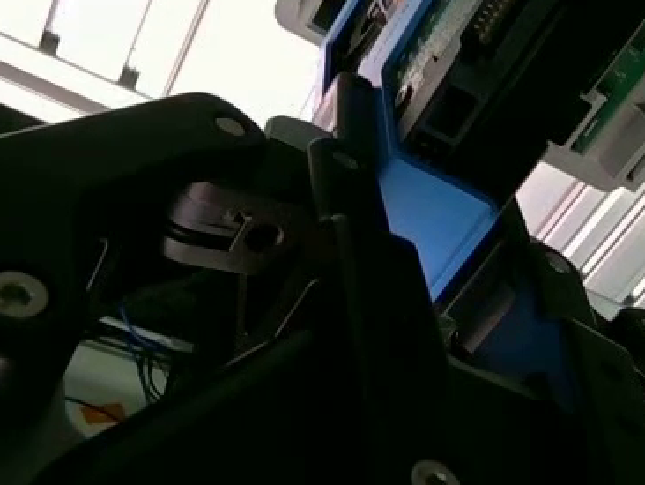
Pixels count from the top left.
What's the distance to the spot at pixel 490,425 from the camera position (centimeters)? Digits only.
8.3
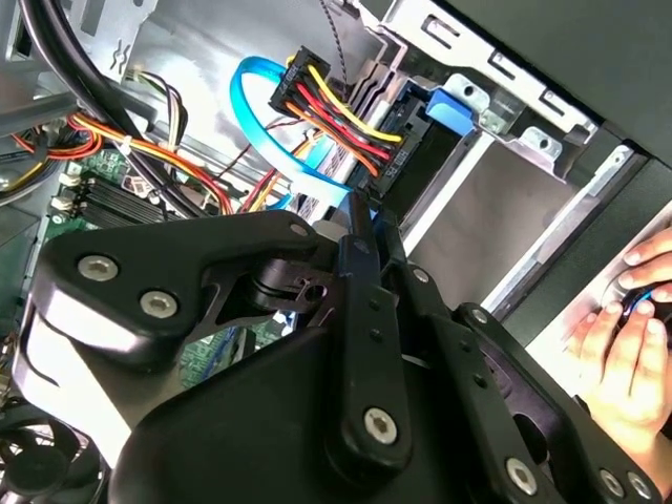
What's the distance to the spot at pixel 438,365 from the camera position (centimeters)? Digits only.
8.9
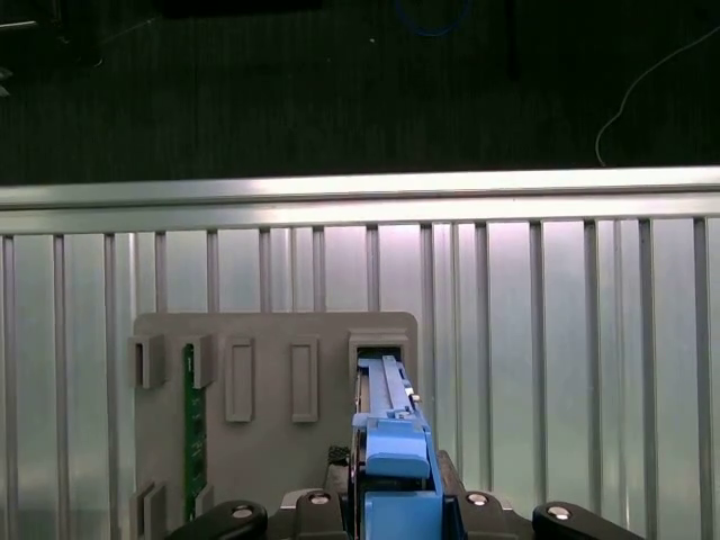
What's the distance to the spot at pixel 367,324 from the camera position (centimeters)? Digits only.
31.8
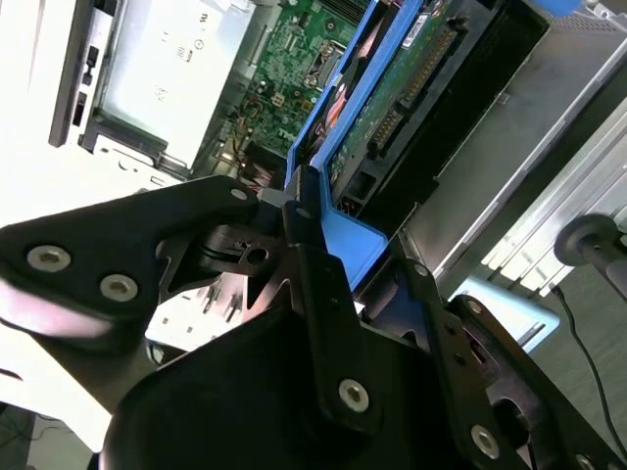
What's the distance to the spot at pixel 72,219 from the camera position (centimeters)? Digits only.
7.6
